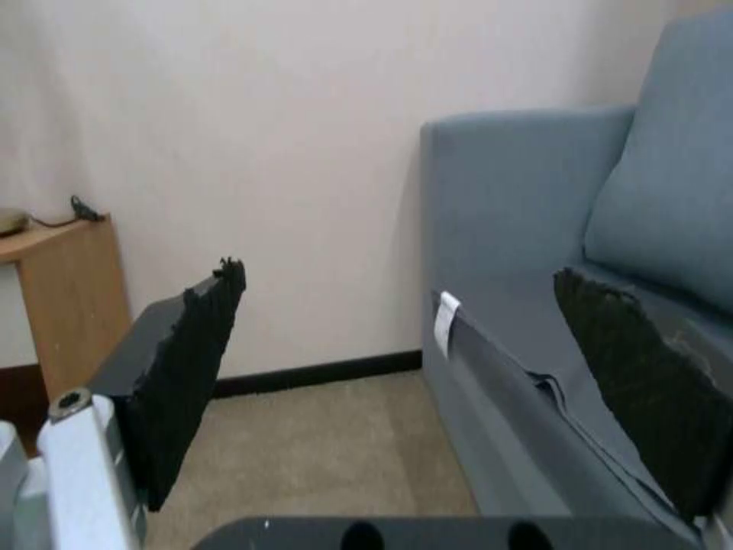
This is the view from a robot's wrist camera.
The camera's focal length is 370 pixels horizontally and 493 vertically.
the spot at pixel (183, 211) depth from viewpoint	98.8 cm
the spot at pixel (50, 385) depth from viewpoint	69.8 cm
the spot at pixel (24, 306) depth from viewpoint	66.1 cm
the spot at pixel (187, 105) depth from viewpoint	94.2 cm
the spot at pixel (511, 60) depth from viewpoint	104.3 cm
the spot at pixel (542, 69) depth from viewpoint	106.0 cm
